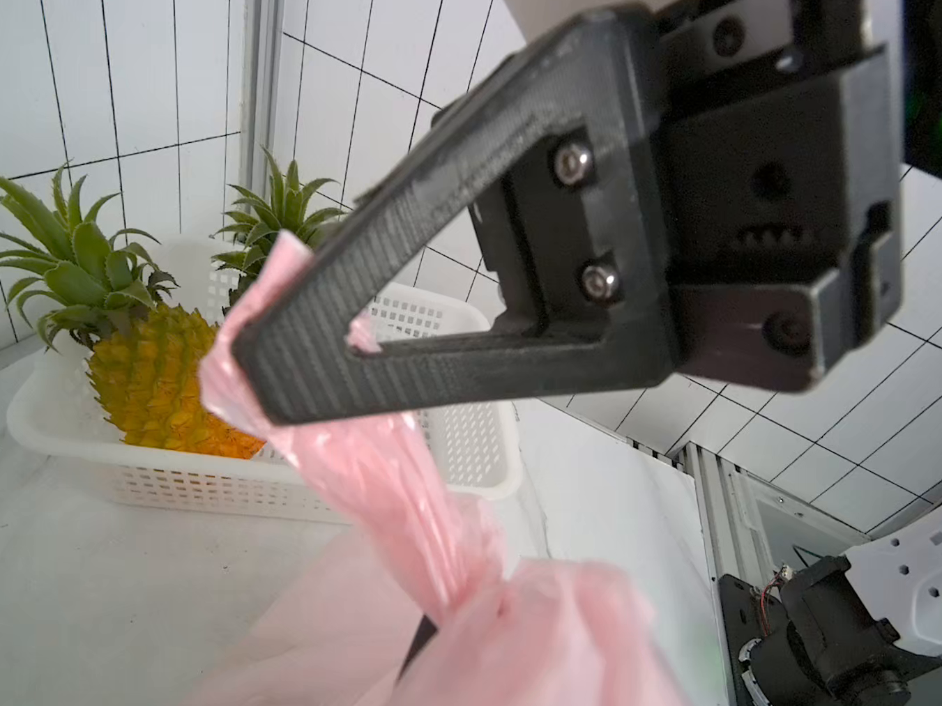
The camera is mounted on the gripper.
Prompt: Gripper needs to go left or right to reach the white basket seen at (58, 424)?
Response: Going by the photo, left.

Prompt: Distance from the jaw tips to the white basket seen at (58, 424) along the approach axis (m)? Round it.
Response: The white basket seen at (58, 424): 0.18 meters.

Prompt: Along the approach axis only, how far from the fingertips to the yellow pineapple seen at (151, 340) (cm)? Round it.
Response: About 23 centimeters.

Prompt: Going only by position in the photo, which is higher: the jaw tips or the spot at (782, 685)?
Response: The jaw tips are higher in the photo.

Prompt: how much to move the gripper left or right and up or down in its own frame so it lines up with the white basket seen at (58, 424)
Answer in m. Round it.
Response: Move the gripper 0.25 meters left and 0.08 meters down.

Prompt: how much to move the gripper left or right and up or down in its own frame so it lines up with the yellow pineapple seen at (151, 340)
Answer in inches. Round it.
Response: Move 8 inches left and 2 inches down.

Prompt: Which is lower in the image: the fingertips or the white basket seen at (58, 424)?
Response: In the image, the fingertips appear lower than the white basket seen at (58, 424).

